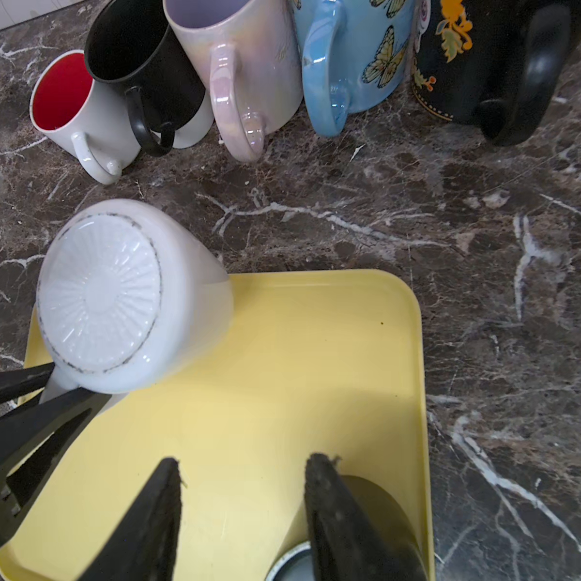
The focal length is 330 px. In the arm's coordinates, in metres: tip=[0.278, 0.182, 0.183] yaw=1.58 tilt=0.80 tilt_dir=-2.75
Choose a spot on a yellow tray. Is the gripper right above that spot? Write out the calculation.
Yellow tray: pixel (310, 380)
Spot straight below the gripper: (321, 415)
Gap right in the picture ≈ -0.007 m
Gap up in the picture ≈ 0.024 m
Picture right, in the arm's axes = (cos(yaw), sin(yaw)) = (cos(1.58), sin(1.58)) = (-0.009, 1.000)
Picture up, in the arm's axes = (-sin(yaw), cos(yaw)) = (-1.000, -0.009)
Move = gap right · picture right + gap up · picture up = -0.007 · (-0.009, 1.000) + 0.024 · (-1.000, -0.009) = (-0.024, -0.007) m
Target = tip + move = (0.278, 0.182) + (-0.024, -0.007) = (0.254, 0.175) m
Distance to move = √((-0.024)² + (-0.007)²) = 0.025 m
Lined up (within 0.02 m)? 0.025 ≥ 0.02, so no
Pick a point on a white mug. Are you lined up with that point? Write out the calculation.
White mug: pixel (135, 305)
Spot straight below the gripper: (321, 415)
Gap right in the picture ≈ -0.060 m
Gap up in the picture ≈ 0.057 m
Picture right, in the arm's axes = (cos(yaw), sin(yaw)) = (cos(1.58), sin(1.58)) = (-0.009, 1.000)
Picture up, in the arm's axes = (-sin(yaw), cos(yaw)) = (-1.000, -0.009)
Move = gap right · picture right + gap up · picture up = -0.060 · (-0.009, 1.000) + 0.057 · (-1.000, -0.009) = (-0.056, -0.061) m
Target = tip + move = (0.278, 0.182) + (-0.056, -0.061) = (0.222, 0.121) m
Distance to move = √((-0.056)² + (-0.061)²) = 0.083 m
Lined up (within 0.02 m)? 0.083 ≥ 0.02, so no
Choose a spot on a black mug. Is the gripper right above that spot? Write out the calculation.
Black mug: pixel (161, 99)
Spot straight below the gripper: (321, 415)
Gap right in the picture ≈ -0.109 m
Gap up in the picture ≈ 0.245 m
Picture right, in the arm's axes = (cos(yaw), sin(yaw)) = (cos(1.58), sin(1.58)) = (-0.009, 1.000)
Picture up, in the arm's axes = (-sin(yaw), cos(yaw)) = (-1.000, -0.009)
Move = gap right · picture right + gap up · picture up = -0.109 · (-0.009, 1.000) + 0.245 · (-1.000, -0.009) = (-0.244, -0.111) m
Target = tip + move = (0.278, 0.182) + (-0.244, -0.111) = (0.034, 0.071) m
Distance to move = √((-0.244)² + (-0.111)²) = 0.268 m
Lined up (within 0.02 m)? 0.268 ≥ 0.02, so no
